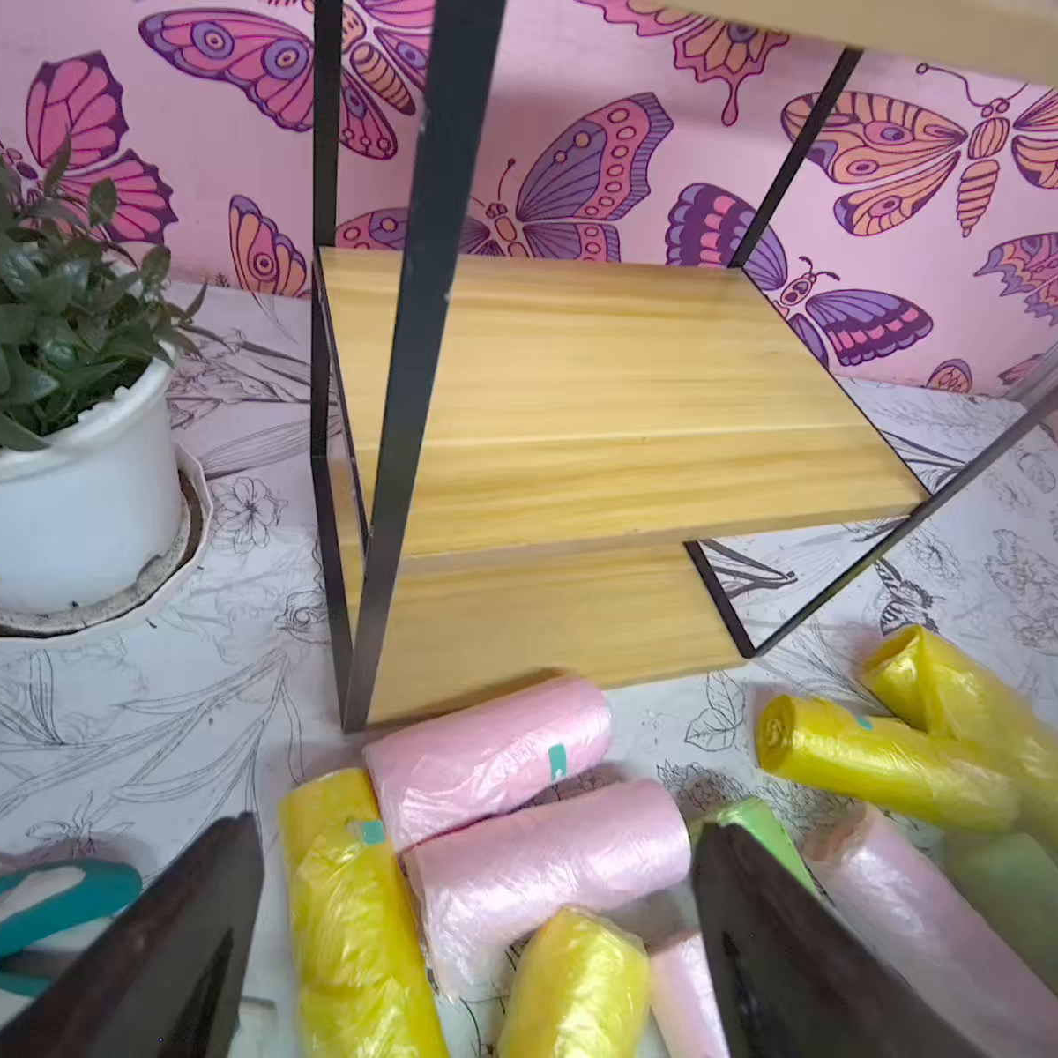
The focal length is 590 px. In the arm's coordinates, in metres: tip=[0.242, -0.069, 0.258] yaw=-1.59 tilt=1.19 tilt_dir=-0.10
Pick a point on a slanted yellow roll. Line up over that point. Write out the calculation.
Slanted yellow roll: pixel (577, 1011)
Spot straight below the gripper: (378, 983)
Gap right in the picture ≈ 0.084 m
Gap up in the picture ≈ -0.008 m
Picture right, in the arm's axes = (cos(yaw), sin(yaw)) = (cos(-1.59), sin(-1.59)) = (-0.019, -1.000)
Picture up, in the arm's axes = (-sin(yaw), cos(yaw)) = (1.000, -0.019)
Move = gap right × picture right + gap up × picture up = 0.084 × (-0.019, -1.000) + (-0.008) × (1.000, -0.019) = (-0.010, -0.084) m
New position = tip + move = (0.242, -0.069) + (-0.010, -0.084) = (0.232, -0.153) m
Distance to move = √((-0.010)² + (-0.084)²) = 0.085 m
Already lined up (within 0.02 m)? 0.085 ≥ 0.02, so no
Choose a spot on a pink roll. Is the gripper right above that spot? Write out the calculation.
Pink roll: pixel (465, 765)
Spot straight below the gripper: (378, 983)
Gap right in the picture ≈ 0.035 m
Gap up in the picture ≈ 0.087 m
Picture right, in the arm's axes = (cos(yaw), sin(yaw)) = (cos(-1.59), sin(-1.59)) = (-0.019, -1.000)
Picture up, in the arm's axes = (-sin(yaw), cos(yaw)) = (1.000, -0.019)
Move = gap right × picture right + gap up × picture up = 0.035 × (-0.019, -1.000) + 0.087 × (1.000, -0.019) = (0.086, -0.037) m
New position = tip + move = (0.242, -0.069) + (0.086, -0.037) = (0.328, -0.106) m
Distance to move = √(0.086² + (-0.037)²) = 0.094 m
Lined up (within 0.02 m)? 0.094 ≥ 0.02, so no
